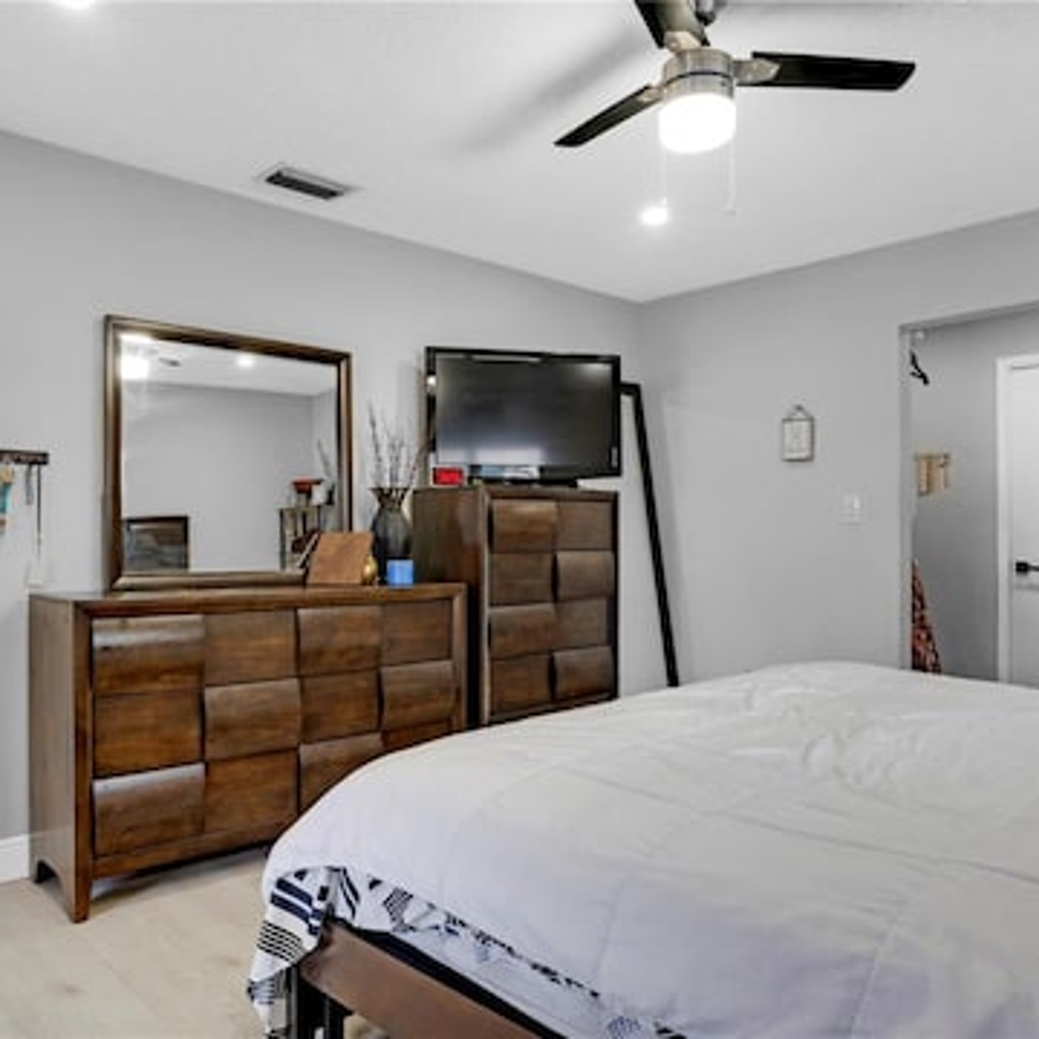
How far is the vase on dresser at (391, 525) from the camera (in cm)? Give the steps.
Opposite edges: (380, 487), (383, 575)
True span ≈ 34.6 cm
Span in the image = sqrt((383 - 380)^2 + (575 - 487)^2) = 88 px
Focal length ≈ 900 px
Distance from the camera = focal length * true span / span in the image = 900 * 34.6 / 88 = 353.9 cm
